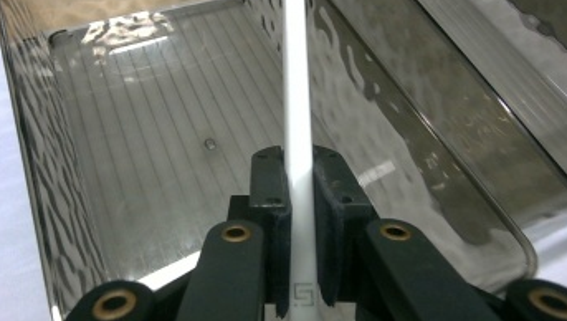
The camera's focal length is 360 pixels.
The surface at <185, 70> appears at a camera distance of 24.3 cm.
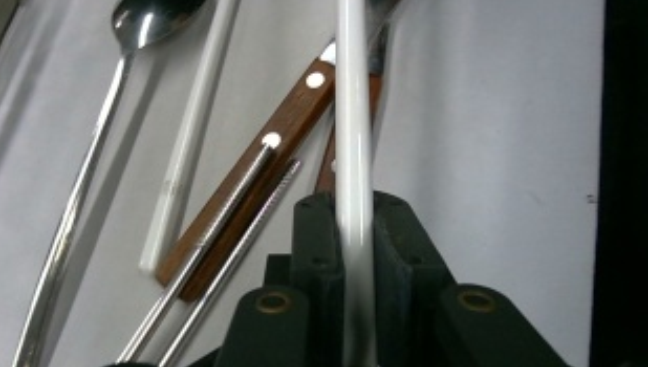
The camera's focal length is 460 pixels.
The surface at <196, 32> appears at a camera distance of 19.2 cm.
